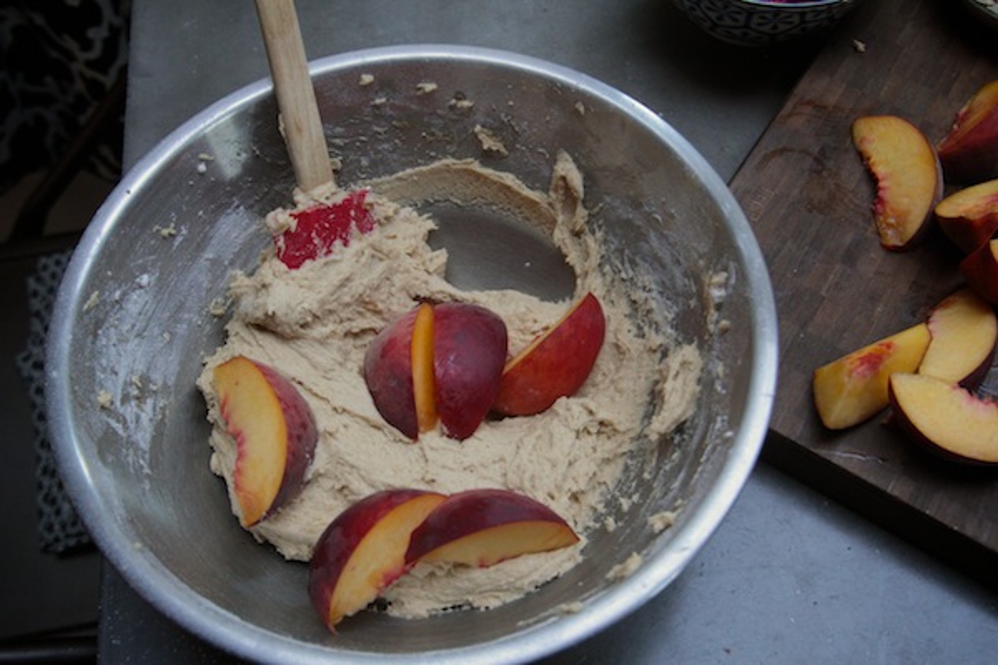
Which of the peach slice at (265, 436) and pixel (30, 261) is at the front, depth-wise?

The peach slice at (265, 436).

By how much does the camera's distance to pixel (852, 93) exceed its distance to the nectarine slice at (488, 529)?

15.7 cm.

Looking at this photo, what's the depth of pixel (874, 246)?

65.4 cm.

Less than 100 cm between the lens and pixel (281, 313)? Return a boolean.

True

